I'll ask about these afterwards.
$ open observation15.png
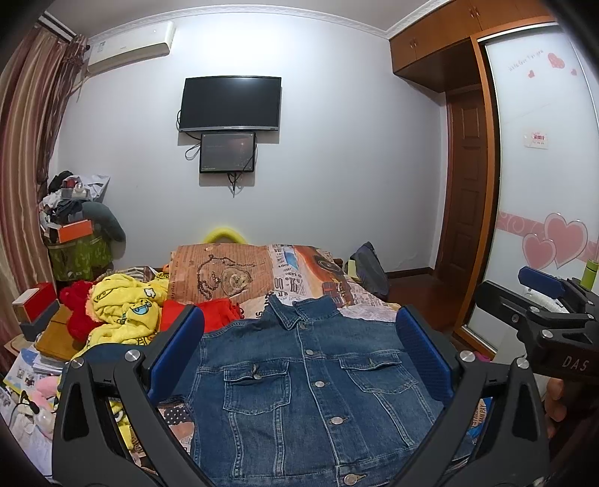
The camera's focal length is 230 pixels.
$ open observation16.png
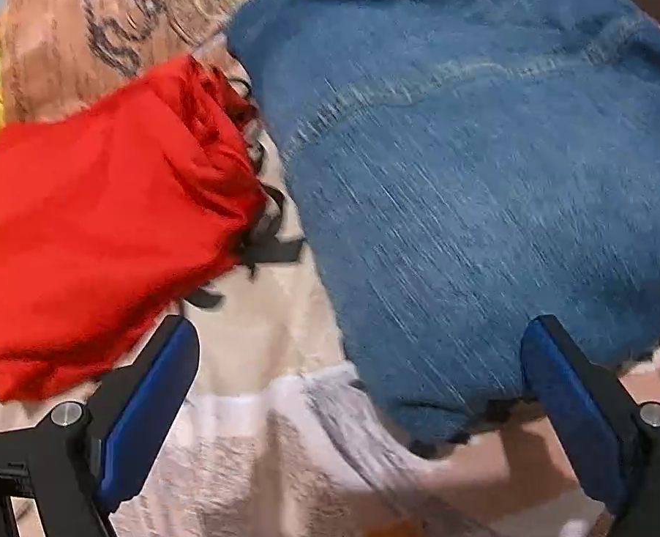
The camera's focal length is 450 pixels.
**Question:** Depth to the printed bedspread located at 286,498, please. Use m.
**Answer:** 0.17 meters

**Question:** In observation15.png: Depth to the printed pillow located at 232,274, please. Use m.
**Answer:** 0.87 meters

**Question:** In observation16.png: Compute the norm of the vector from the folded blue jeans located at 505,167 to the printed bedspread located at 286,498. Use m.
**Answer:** 0.16 meters

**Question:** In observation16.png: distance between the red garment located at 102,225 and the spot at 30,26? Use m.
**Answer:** 0.30 meters

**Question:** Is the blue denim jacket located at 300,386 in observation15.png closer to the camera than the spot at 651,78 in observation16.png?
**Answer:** no

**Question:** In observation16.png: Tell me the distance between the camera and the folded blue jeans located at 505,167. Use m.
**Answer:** 0.15 meters

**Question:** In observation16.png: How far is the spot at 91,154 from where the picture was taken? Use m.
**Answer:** 0.30 meters

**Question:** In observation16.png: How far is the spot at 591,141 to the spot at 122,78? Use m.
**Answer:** 0.44 meters

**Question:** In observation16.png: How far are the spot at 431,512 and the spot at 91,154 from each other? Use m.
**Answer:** 0.32 meters

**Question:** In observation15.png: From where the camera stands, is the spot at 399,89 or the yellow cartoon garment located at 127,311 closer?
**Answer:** the yellow cartoon garment located at 127,311

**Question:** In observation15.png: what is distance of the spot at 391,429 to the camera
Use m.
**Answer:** 0.21 meters

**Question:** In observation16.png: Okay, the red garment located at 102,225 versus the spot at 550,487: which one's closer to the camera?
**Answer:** the spot at 550,487

